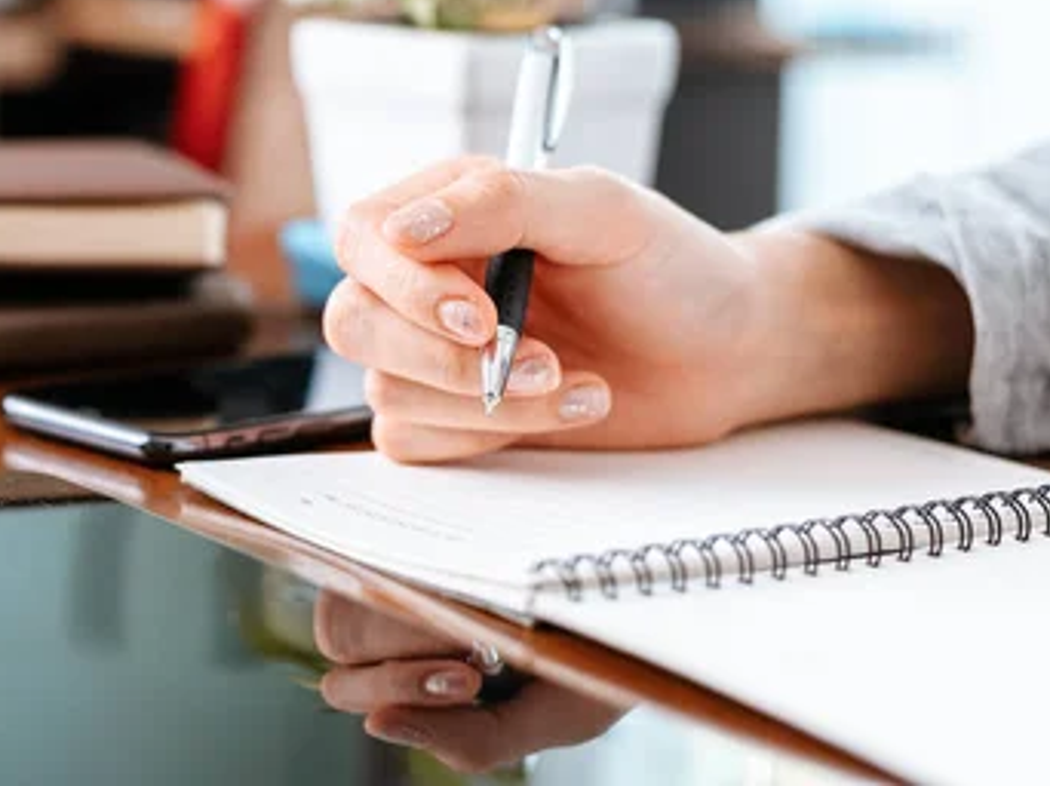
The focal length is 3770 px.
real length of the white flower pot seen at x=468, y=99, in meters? 0.130
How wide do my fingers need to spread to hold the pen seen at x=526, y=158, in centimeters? 1.3
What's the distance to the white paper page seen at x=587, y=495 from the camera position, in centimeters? 110.8
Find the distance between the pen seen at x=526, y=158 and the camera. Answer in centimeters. 119.6
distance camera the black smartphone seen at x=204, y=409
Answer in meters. 1.209
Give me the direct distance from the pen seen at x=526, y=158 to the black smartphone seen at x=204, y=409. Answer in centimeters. 13.1
